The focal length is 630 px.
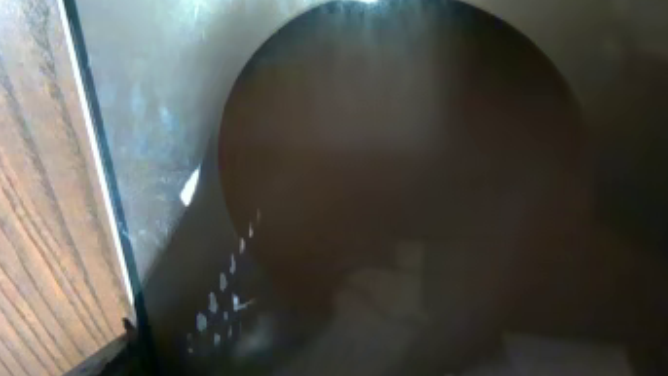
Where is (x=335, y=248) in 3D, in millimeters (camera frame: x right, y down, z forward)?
(1, 8, 86)

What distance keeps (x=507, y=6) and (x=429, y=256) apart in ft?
0.112

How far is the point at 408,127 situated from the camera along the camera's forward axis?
8.0 centimetres

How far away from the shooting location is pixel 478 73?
3.04 inches

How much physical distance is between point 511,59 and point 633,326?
0.135 feet

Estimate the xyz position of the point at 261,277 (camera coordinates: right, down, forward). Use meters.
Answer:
(-0.009, 0.012, 0.089)

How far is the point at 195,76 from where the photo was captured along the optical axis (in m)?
0.088

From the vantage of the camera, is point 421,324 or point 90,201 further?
point 90,201

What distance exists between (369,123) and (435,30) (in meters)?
0.014

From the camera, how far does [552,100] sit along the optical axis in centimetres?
7.8

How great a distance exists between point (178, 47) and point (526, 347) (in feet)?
0.206

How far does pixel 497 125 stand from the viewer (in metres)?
0.079

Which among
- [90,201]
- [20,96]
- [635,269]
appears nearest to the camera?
[635,269]

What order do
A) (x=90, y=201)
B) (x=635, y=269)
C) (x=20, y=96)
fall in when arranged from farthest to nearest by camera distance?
1. (x=90, y=201)
2. (x=20, y=96)
3. (x=635, y=269)

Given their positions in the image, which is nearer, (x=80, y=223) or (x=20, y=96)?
(x=20, y=96)

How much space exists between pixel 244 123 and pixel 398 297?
0.101 feet

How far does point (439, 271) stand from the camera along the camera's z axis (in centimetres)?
8.5

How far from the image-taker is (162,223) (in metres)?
0.092

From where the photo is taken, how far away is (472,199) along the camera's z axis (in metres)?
0.082

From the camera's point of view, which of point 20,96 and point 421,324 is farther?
point 20,96

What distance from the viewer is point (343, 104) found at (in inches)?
3.16

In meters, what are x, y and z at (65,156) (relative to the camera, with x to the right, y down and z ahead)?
(-0.086, -0.011, 0.220)

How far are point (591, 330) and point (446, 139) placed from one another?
3.4 cm
